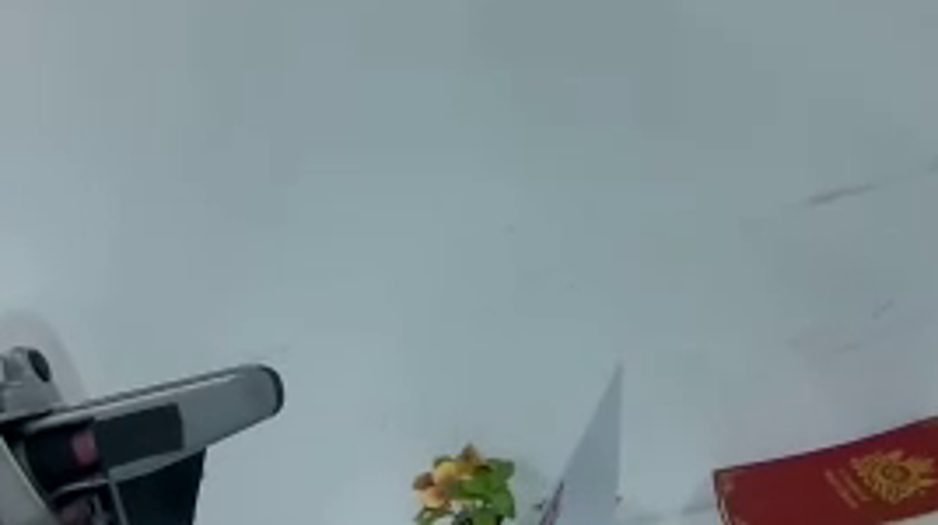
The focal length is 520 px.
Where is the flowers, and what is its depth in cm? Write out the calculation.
Location: (467, 491)
Endpoints: (414, 491), (516, 491)
Apparent size = 516 − 414 = 102 px
True size ≈ 10.9 cm
Depth = focal length × true size / apparent size = 520 × 10.9 / 102 = 55.6 cm
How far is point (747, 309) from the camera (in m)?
0.518
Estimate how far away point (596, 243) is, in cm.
54.8
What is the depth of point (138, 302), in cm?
70.5
